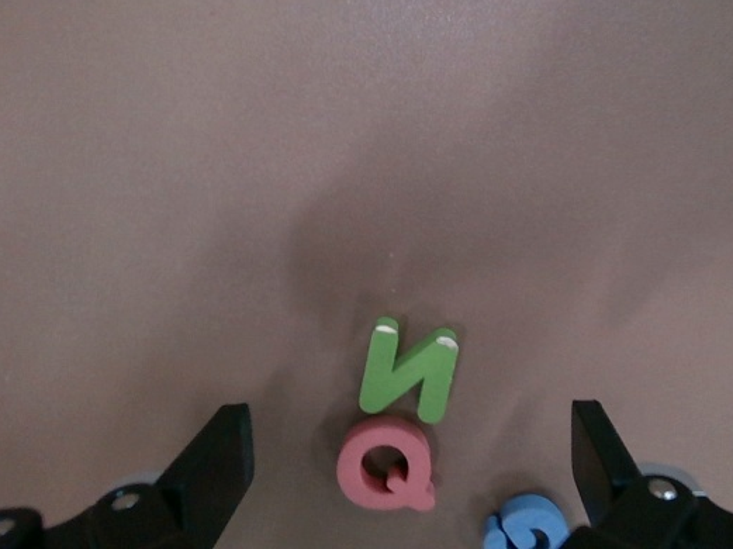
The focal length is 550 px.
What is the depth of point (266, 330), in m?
0.185
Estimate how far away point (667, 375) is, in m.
0.194
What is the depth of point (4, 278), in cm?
17.7
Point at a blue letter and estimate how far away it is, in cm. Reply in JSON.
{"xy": [526, 527], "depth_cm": 19.5}
